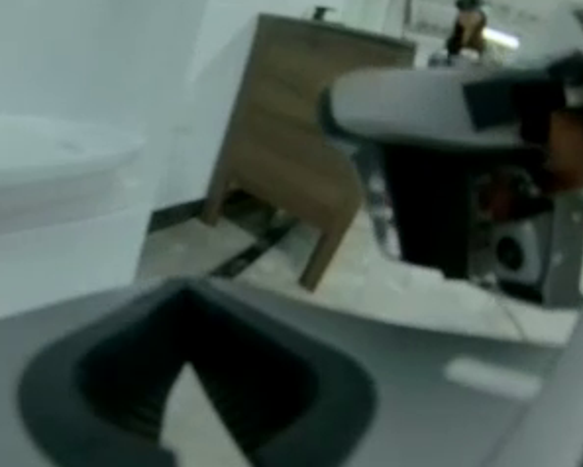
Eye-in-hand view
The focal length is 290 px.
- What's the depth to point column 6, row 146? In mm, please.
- roughly 94 mm
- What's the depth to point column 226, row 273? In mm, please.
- roughly 904 mm
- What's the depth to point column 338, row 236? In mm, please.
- roughly 902 mm
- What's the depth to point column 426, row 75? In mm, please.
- roughly 106 mm
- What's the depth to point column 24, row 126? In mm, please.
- roughly 113 mm
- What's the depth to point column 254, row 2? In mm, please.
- roughly 709 mm
